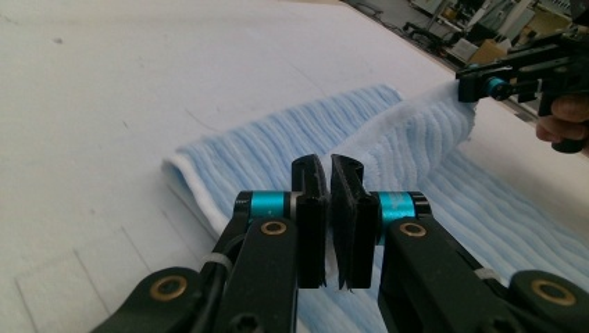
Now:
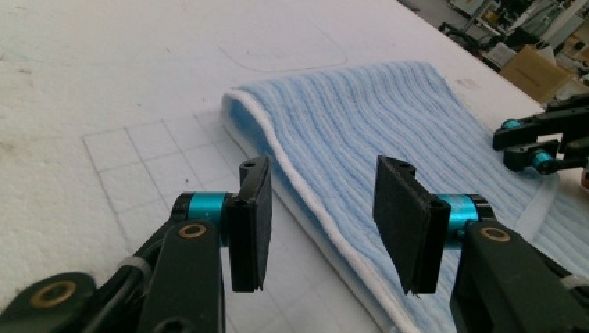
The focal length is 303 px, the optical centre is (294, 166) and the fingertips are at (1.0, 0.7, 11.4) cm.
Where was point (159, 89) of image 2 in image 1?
[116, 183]
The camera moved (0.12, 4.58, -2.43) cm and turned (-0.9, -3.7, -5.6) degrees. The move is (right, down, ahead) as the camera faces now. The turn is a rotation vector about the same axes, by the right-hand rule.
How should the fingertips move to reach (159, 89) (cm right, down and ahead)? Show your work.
Match in image 1: (116, 183)
Lens distortion: small
Without the rotation = (116, 183) rotated by (0.9, 3.7, 5.6) degrees = (141, 162)
Parallax in y = 162 - 89 = 73 px
Pixels from centre = 162 - 166 = -4 px
Depth = (focal length · move down - pixels from centre · move ahead) / parallax = (303 · 4.58 - (-4) · (-2.43)) / 73 = (1387.74 - 9.72) / 73 = 1378.02 / 73 = 18.9 cm
Right of the camera = (x - centre x) · depth / focal length = (159 - 294) · 18.9 / 303 = -8.4 cm
Down from the camera = (y - centre y) · depth / focal length = (89 - 166) · 18.9 / 303 = -4.8 cm
Offset = (right, down, depth) - fingertips = (-8.4, -4.8, 18.9) - (1.0, 0.7, 11.4) = (-9.4, -5.5, 7.5) cm
Would the fingertips close on that exact spot? no
